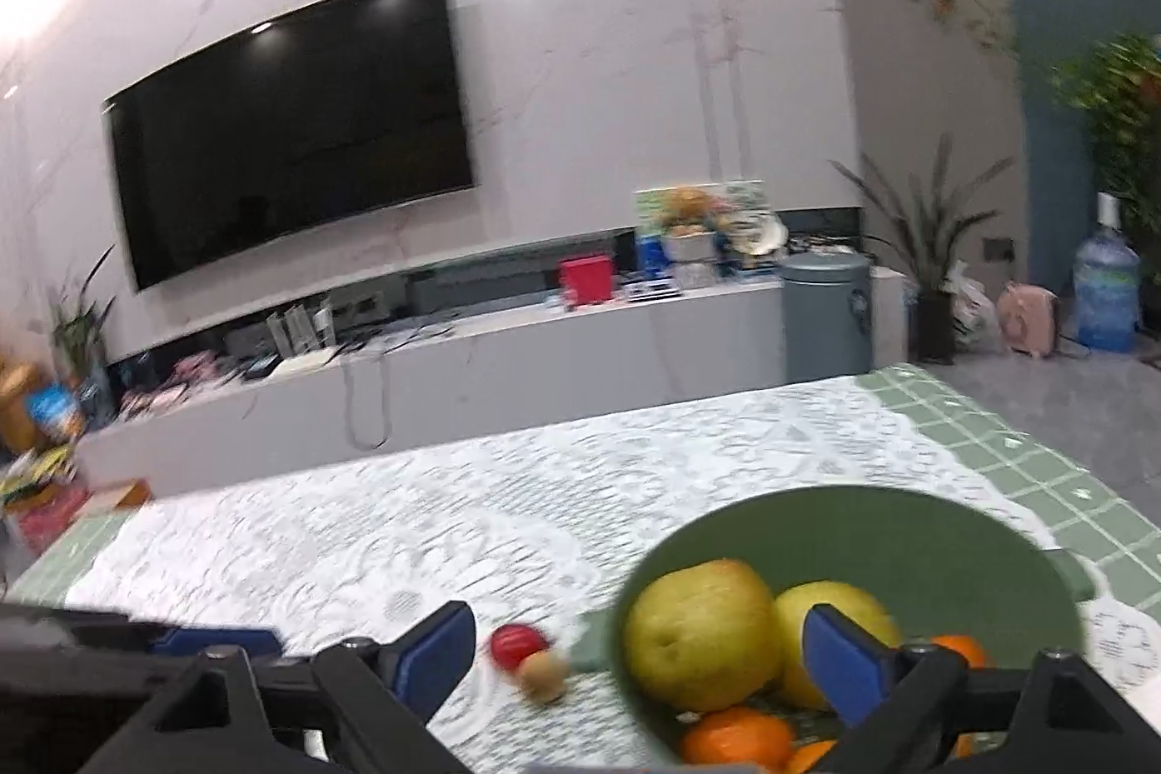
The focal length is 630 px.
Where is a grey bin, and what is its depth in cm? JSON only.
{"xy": [824, 287], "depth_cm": 144.8}
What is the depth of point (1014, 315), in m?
1.817
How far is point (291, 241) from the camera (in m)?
1.601
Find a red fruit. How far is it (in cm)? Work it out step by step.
Pixel: (514, 645)
Opposite edges: (493, 659), (536, 629)
Size in pixels = √((536 - 493)² + (659 - 629)²) = 52 px
Actual size ≈ 2.9 cm
Distance from the camera = focal length × actual size / size in pixels = 630 × 2.9 / 52 = 35.1 cm
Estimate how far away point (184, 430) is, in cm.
154.3
